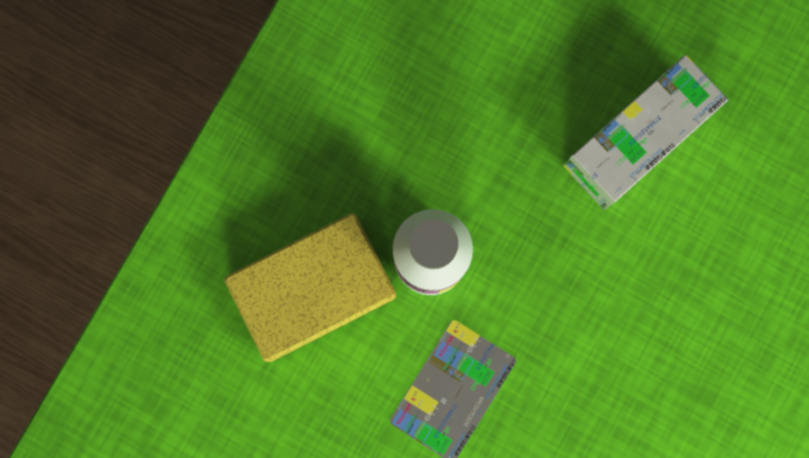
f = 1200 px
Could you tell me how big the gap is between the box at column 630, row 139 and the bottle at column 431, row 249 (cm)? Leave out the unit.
9.1
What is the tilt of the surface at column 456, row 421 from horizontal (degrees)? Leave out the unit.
0
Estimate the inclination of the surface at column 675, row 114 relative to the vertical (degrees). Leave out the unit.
90
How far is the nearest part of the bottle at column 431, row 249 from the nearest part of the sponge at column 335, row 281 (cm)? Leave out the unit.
0.8
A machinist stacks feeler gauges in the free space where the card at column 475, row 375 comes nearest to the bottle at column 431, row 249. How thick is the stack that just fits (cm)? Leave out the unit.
2.1
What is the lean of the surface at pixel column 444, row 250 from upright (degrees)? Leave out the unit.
90
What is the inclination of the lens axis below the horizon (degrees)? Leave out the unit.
84
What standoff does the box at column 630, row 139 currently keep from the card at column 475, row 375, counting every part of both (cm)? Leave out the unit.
12.3
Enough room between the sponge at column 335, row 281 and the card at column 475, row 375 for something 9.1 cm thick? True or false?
false
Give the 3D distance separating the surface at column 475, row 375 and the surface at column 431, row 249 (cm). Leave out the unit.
15.2
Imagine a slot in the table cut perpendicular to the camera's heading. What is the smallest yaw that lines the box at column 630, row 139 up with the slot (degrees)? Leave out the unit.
42
